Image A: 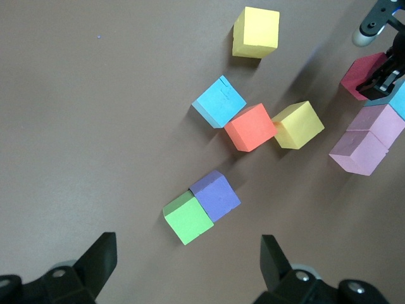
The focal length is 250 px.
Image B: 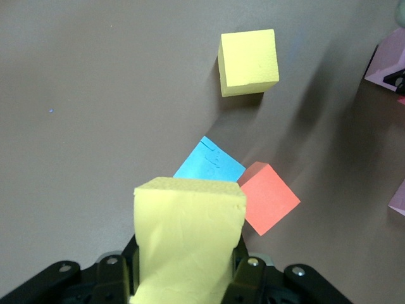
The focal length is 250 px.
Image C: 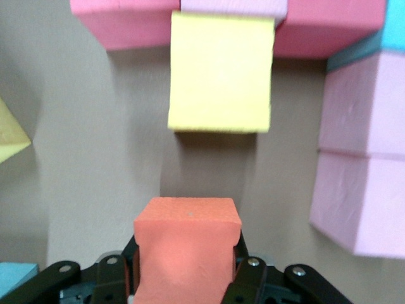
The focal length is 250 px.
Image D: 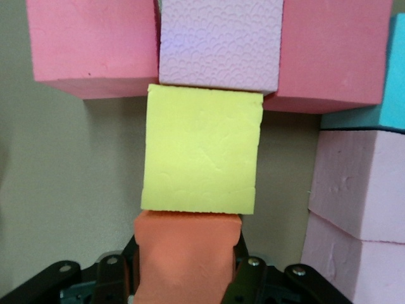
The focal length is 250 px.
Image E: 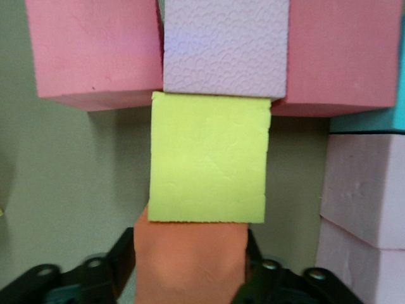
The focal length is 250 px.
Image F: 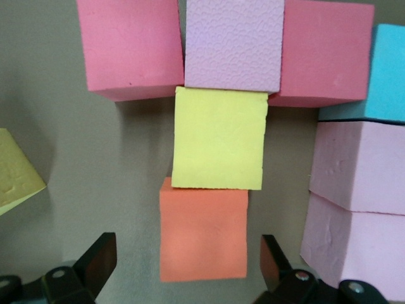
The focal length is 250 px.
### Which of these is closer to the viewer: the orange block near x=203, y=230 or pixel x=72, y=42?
That's the orange block near x=203, y=230.

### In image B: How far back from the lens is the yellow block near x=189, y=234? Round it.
It's roughly 5 inches from the lens.

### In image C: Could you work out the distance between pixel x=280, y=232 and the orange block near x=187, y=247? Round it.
Best guess: 5 inches.

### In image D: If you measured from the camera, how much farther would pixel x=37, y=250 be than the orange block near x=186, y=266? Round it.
Estimated 2 inches.

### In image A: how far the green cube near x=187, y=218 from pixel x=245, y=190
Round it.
Close to 5 inches.

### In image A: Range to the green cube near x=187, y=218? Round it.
About 16 inches.

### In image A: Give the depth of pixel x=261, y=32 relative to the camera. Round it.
16 inches, roughly.

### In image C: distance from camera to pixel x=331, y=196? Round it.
Its depth is about 7 inches.

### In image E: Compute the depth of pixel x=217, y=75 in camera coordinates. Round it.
5 inches from the camera.

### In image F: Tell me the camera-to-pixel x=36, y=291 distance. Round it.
Its depth is about 4 inches.

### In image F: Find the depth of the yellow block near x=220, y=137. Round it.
About 6 inches.

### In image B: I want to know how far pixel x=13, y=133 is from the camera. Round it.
13 inches.

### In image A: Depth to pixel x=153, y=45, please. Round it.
It's about 17 inches away.

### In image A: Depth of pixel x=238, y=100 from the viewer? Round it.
Looks like 16 inches.

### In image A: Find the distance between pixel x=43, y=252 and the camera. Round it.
Maybe 17 inches.

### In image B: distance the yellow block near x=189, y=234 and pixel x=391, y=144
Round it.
Estimated: 14 inches.

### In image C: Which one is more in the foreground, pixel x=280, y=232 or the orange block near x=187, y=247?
The orange block near x=187, y=247 sits closer.

